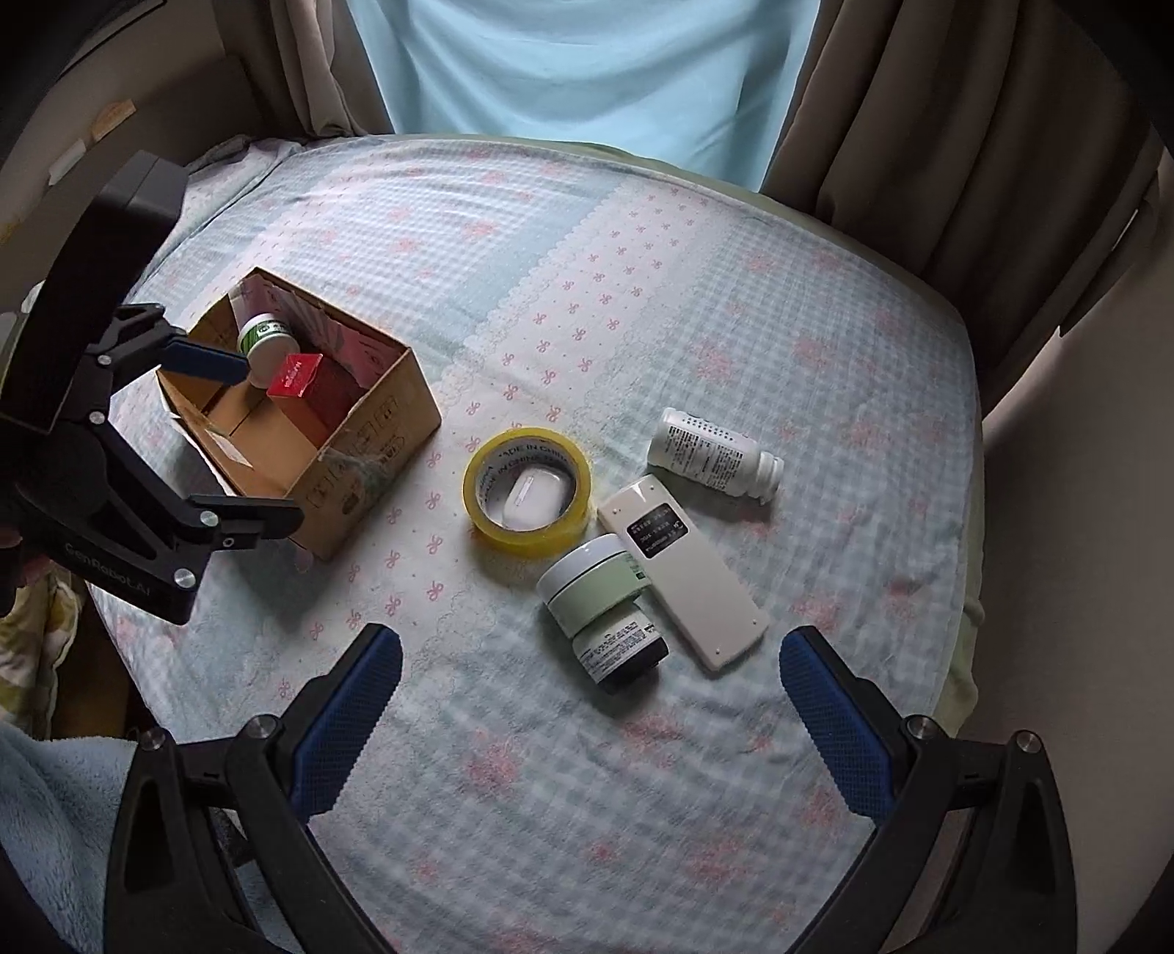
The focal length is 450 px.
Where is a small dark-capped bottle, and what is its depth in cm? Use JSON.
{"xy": [624, 657], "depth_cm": 27.0}
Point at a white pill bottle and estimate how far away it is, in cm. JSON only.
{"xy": [712, 456], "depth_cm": 33.3}
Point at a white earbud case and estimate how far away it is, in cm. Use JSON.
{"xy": [535, 500], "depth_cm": 34.7}
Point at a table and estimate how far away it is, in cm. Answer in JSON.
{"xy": [660, 257], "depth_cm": 48.4}
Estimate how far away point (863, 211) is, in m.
0.519
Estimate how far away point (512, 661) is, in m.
0.311
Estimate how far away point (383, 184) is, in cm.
58.8
